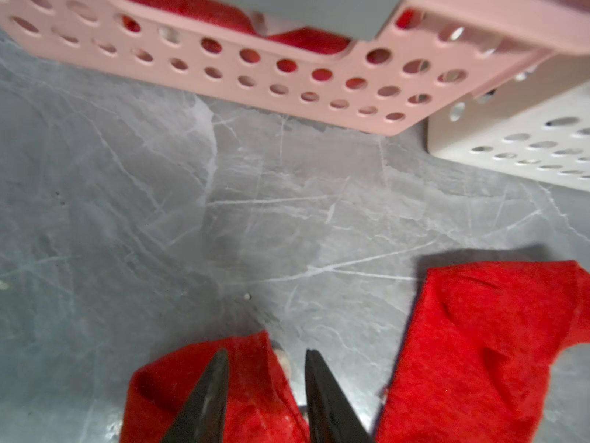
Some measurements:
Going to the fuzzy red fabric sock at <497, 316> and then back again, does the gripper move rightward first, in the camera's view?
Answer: yes
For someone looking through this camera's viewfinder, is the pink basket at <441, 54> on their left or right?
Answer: right
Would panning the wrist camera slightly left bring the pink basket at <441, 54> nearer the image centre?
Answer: no
